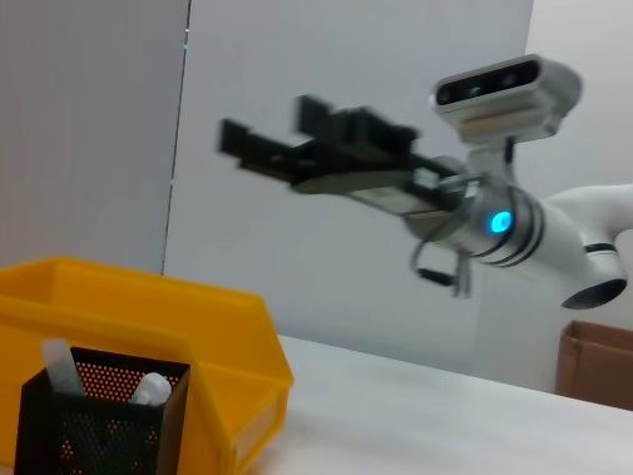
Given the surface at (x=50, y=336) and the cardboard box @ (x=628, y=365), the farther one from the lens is the cardboard box @ (x=628, y=365).
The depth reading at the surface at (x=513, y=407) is 0.785 meters.
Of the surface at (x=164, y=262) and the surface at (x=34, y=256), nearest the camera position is the surface at (x=34, y=256).
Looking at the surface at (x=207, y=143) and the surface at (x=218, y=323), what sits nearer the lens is the surface at (x=218, y=323).
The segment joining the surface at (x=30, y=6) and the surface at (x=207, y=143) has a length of 0.332 meters.
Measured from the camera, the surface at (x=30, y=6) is 0.652 meters away.
